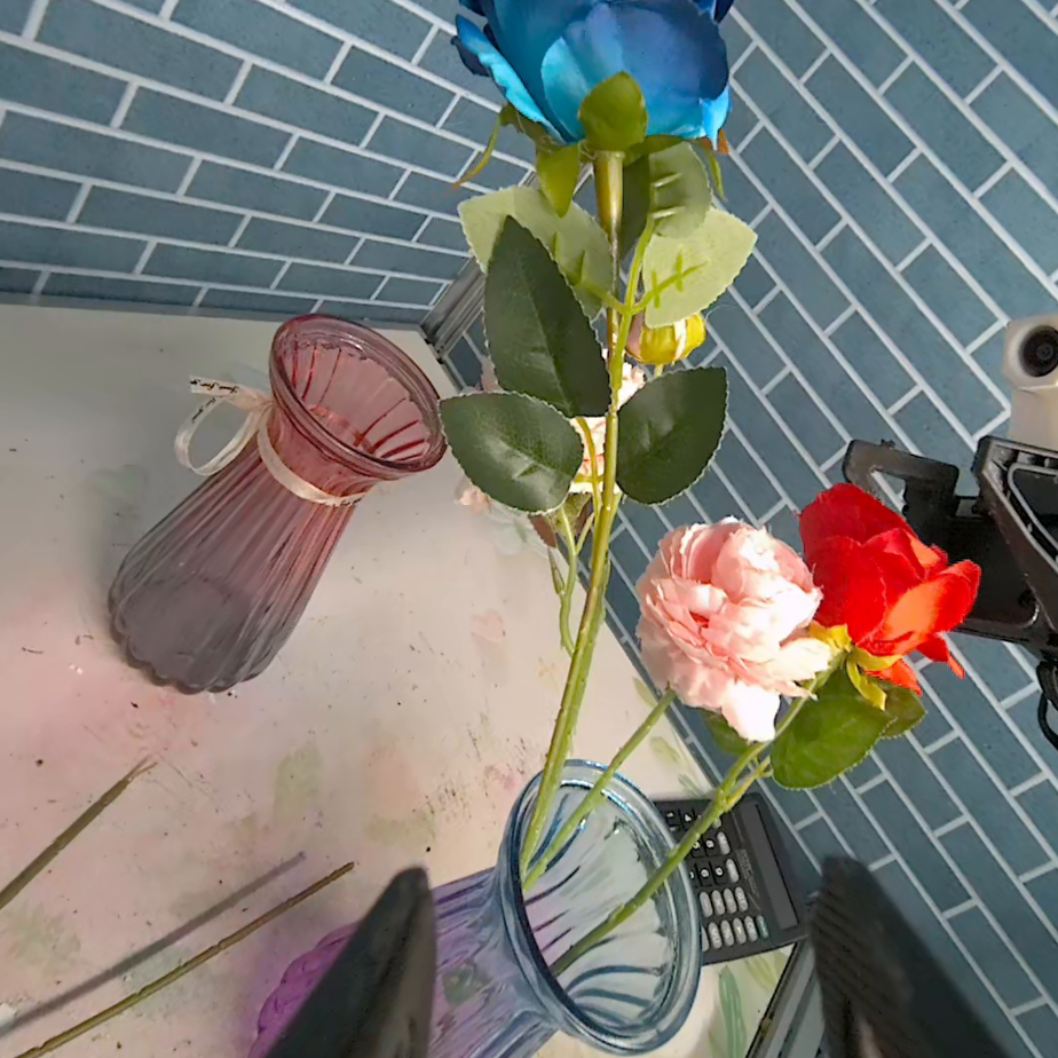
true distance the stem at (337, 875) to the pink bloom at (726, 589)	13 inches
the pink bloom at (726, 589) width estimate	3 inches
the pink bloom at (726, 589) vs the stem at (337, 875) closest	The pink bloom
